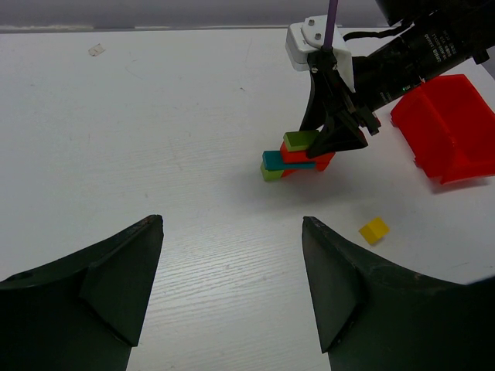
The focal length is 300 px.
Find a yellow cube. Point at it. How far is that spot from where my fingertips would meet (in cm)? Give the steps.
Where the fingertips would meet: pixel (230, 222), depth ≈ 14.9 cm
Yellow cube: pixel (375, 229), depth ≈ 41.4 cm
Ahead = object depth - fingertip depth = 41.4 - 14.9 = 26.5 cm
Right of the fingertips ≈ 18.9 cm
Down from the fingertips ≈ 4.0 cm
Distance = sqrt(ahead^2 + right^2 + down^2) = sqrt(26.5^2 + 18.9^2 + 4.0^2) = 32.8 cm
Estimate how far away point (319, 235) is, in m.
0.115
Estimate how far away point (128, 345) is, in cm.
10.8
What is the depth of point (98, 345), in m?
0.086
